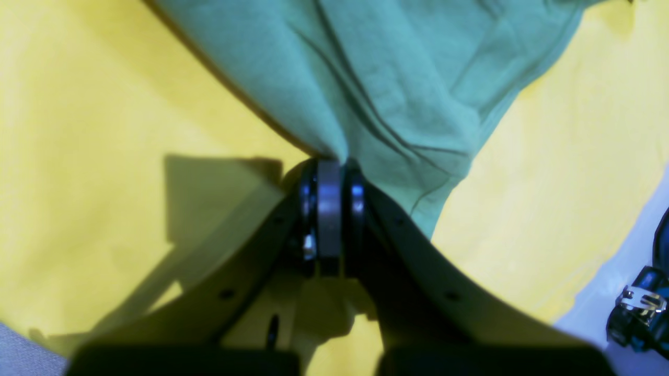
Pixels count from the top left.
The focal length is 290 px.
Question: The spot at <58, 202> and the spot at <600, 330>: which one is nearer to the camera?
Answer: the spot at <58, 202>

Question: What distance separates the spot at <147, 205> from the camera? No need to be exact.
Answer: roughly 100 millimetres

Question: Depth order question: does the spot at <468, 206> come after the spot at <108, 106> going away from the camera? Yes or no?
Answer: yes

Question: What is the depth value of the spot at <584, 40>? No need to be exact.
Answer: roughly 157 millimetres

